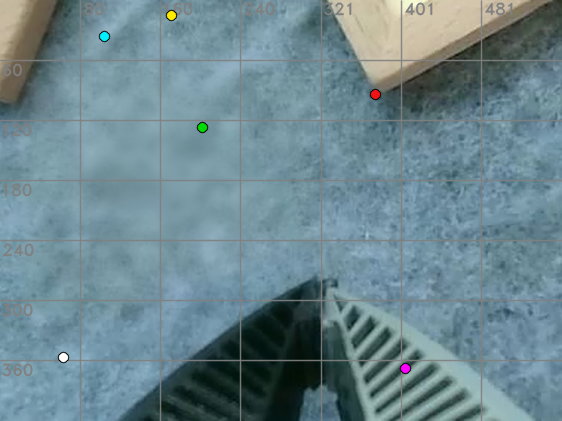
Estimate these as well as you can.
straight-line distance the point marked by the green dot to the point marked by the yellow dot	2.5 cm
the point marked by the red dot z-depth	13.4 cm
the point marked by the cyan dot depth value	15.2 cm
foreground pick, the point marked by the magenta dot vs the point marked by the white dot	The point marked by the magenta dot
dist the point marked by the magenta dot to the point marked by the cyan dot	9.9 cm
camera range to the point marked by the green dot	14.4 cm
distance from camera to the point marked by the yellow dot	14.7 cm
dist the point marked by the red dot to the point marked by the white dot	8.7 cm
